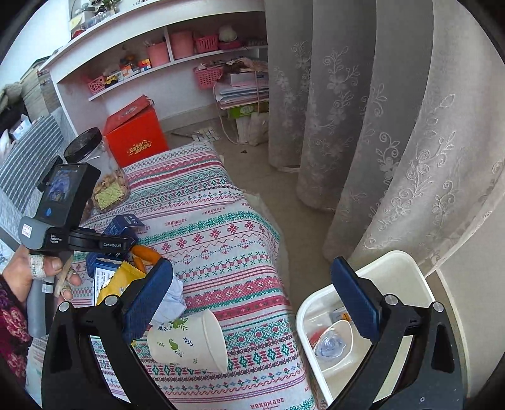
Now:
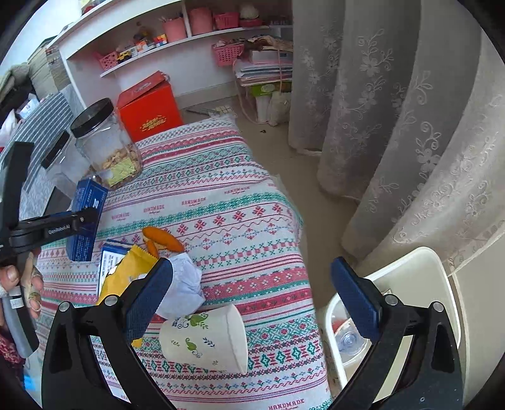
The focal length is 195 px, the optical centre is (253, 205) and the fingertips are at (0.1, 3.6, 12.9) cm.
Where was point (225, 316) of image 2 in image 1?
[202, 319]
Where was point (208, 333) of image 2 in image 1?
[187, 334]
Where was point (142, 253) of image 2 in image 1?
[131, 268]
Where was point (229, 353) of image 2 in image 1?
[206, 351]
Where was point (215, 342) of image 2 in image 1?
[193, 341]
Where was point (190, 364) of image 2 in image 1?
[175, 365]
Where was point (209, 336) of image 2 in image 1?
[188, 336]
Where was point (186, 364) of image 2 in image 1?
[172, 364]
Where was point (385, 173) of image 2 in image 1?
[353, 184]
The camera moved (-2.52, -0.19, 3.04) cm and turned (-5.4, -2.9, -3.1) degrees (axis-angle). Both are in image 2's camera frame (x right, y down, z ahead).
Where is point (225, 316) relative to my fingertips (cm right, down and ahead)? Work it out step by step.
Same point in image 1: (202, 319)
Lens distortion: too large to triangulate
Depth ≈ 15.5 cm
Right of the camera ≈ -2.5 cm
Down from the camera ≈ 10.0 cm
From the fingertips = (right, down, depth) − fingertips = (-2.5, 10.0, 15.5) − (0.1, 3.6, 12.9) = (-2.6, 6.4, 2.6) cm
Would the fingertips close on that exact spot? no
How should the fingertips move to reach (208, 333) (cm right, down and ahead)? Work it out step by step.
Same point in image 1: (187, 334)
Lens distortion: too large to triangulate
Depth ≈ 14.3 cm
Right of the camera ≈ -4.0 cm
Down from the camera ≈ 11.4 cm
From the fingertips = (right, down, depth) − fingertips = (-4.0, 11.4, 14.3) − (0.1, 3.6, 12.9) = (-4.1, 7.8, 1.4) cm
Would the fingertips close on that exact spot? no
